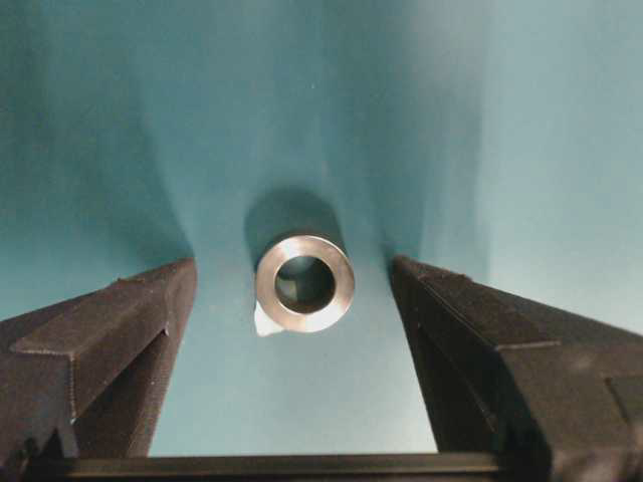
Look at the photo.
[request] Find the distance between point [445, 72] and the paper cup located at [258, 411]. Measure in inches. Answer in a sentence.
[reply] I can't spot any paper cup.
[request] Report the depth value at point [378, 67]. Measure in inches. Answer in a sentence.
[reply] From the viewpoint of this photo, point [378, 67] is 5.9 inches away.
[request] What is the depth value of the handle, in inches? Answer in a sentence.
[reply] I can't find the handle in this picture.
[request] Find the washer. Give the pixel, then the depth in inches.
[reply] [304, 284], 6.4 inches
